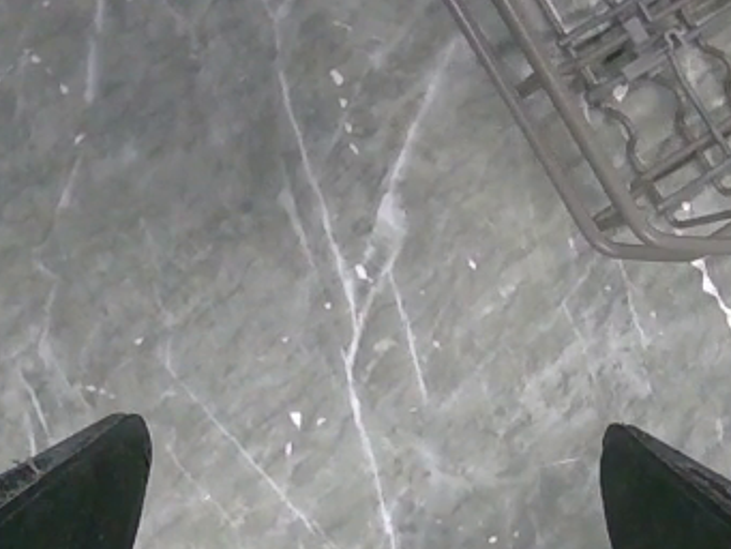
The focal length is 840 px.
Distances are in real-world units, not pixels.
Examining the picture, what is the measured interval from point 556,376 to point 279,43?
0.186 meters

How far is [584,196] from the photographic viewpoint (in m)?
0.377

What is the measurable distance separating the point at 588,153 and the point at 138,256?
0.187 metres

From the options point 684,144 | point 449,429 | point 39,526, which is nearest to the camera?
point 39,526

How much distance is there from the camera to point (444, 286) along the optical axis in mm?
364

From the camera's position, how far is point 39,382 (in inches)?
13.14

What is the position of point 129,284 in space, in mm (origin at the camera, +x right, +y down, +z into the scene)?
(-95, 4, 342)

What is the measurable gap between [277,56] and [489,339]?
0.493ft

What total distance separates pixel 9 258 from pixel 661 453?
28.2 cm

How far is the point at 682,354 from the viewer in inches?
15.00

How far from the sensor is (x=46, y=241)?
33.8 cm

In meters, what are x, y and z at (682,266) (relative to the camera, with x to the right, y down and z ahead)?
(0.146, -0.003, 0.384)

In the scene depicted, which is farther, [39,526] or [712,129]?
[712,129]

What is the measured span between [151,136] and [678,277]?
0.788 ft

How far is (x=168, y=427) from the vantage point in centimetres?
34.1

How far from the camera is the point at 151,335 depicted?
34.2 centimetres

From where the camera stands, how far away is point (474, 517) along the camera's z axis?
0.360m

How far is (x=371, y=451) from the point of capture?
0.354 meters

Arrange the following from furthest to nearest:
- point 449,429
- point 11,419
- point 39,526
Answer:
point 449,429 > point 11,419 > point 39,526

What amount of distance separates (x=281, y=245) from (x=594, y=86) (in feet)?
0.517

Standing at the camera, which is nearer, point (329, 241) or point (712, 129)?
point (329, 241)

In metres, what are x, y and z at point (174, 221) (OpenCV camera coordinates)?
(-0.078, -0.021, 0.347)
